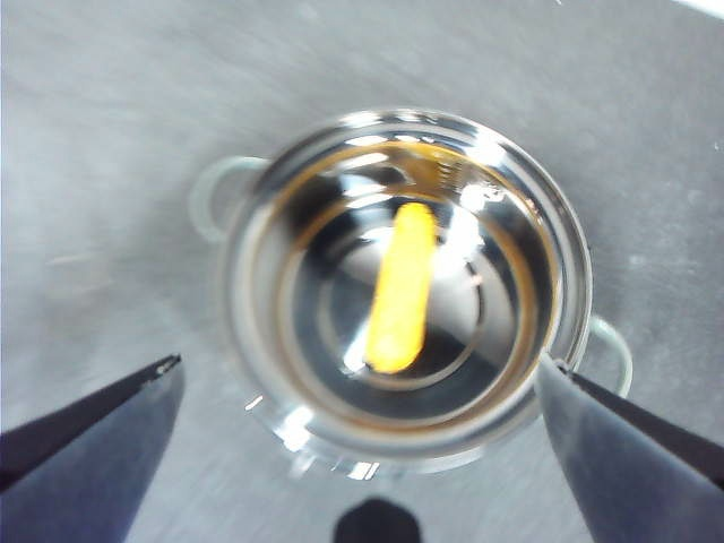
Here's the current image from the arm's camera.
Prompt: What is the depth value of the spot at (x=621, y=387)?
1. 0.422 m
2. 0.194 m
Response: 1

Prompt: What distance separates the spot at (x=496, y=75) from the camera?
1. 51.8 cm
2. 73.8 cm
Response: 1

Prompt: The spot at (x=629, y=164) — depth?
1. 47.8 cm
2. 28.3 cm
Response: 1

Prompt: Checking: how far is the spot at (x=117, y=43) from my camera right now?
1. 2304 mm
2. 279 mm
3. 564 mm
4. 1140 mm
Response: 3

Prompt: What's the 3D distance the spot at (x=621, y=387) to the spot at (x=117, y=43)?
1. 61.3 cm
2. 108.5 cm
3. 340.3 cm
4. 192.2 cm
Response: 1

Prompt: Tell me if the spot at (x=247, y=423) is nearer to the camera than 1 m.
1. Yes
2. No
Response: 1

